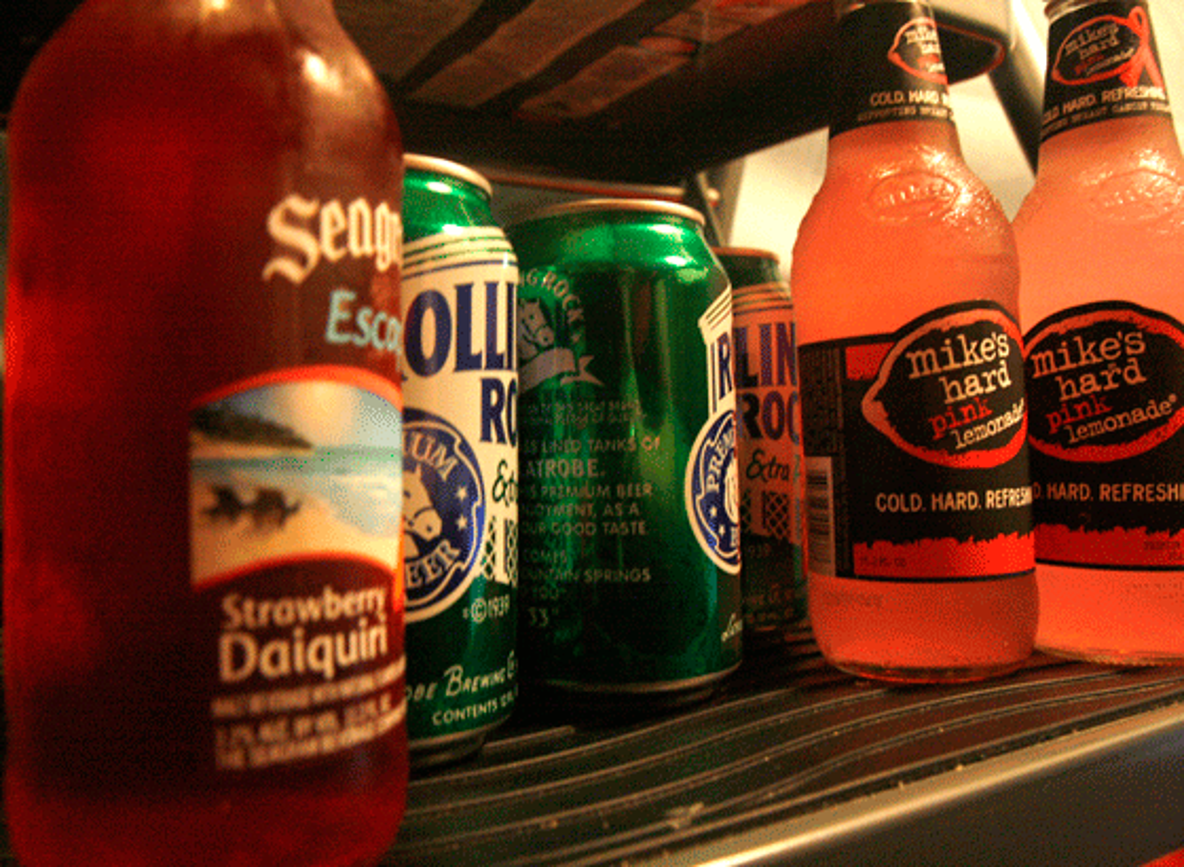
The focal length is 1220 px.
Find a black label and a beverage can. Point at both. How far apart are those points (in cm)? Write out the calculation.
Black label: at (920, 449), depth ≈ 30.1 cm
Beverage can: at (459, 459), depth ≈ 25.6 cm
Offset in the image plane ≈ 10.8 cm
Depth offset = 30.1 - 25.6 = 4.5 cm
Distance = sqrt(offset in the image plane^2 + depth offset^2) = sqrt(10.8^2 + 4.5^2) = 11.7 cm
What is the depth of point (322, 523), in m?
0.203
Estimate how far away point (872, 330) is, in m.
0.311
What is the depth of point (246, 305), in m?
0.198
